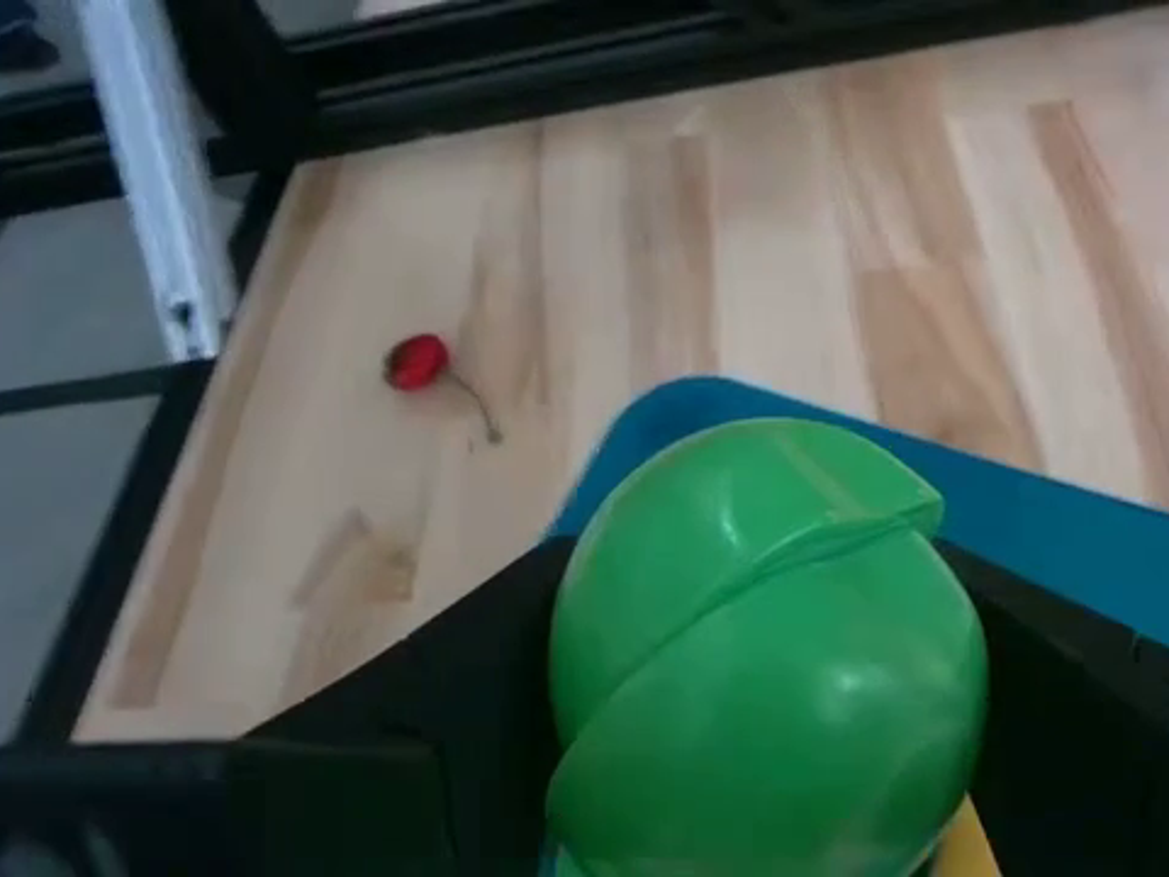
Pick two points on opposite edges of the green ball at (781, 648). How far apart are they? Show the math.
Actual size ≈ 4.3 cm
Opposite edges: (551, 648), (982, 648)
Size in the image = 982 − 551 = 431 px
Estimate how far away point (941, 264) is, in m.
0.25
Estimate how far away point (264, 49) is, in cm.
31.4
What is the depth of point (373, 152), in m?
0.34
